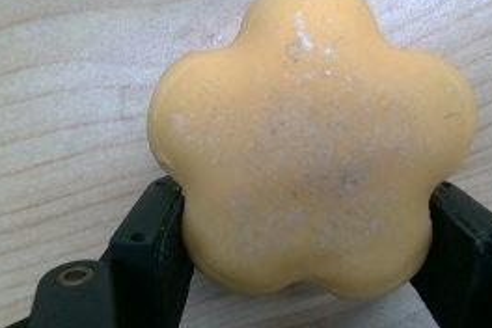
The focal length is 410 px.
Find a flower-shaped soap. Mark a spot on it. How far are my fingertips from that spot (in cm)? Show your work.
Where the fingertips would meet: pixel (293, 204), depth ~ 11.2 cm
Flower-shaped soap: pixel (314, 122), depth ~ 7.2 cm
Ahead = object depth - fingertip depth = 7.2 - 11.2 = -4.0 cm
Right of the fingertips ~ 0.0 cm
Down from the fingertips ~ -1.5 cm
Total distance = sqrt(ahead**2 + right**2 + down**2) = sqrt((-4.0)**2 + 0.0**2 + (-1.5)**2) = 4.3 cm
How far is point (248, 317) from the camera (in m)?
0.114
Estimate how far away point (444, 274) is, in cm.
8.0
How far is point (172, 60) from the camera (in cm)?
10.5
